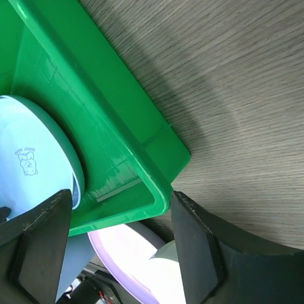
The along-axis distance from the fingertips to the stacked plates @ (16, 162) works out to 19.5 centimetres.
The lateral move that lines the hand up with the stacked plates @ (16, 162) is 17.7 centimetres to the left.
